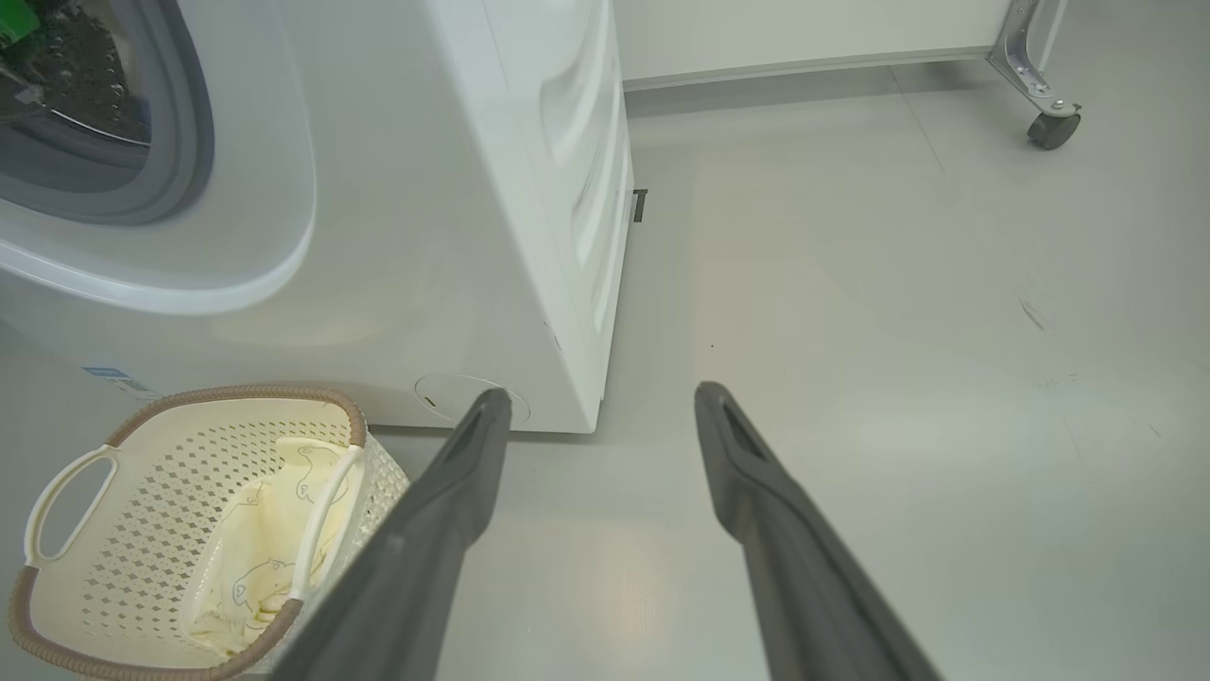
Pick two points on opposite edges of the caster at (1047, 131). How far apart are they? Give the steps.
Actual size: about 5.6 cm
Edge pixels: (1028, 131), (1074, 131)
Size in the image = 1074 - 1028 = 46 px
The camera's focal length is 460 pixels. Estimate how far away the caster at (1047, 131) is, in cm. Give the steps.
Distance = focal length * actual size / size in the image = 460 * 5.6 / 46 = 56.0 cm
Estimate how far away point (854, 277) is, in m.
0.539
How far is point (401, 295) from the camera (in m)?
0.308
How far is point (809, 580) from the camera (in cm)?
6.2
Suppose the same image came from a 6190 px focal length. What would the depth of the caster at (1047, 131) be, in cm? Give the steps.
Distance = focal length * actual size / size in the image = 6190 * 5.6 / 46 = 753.6 cm
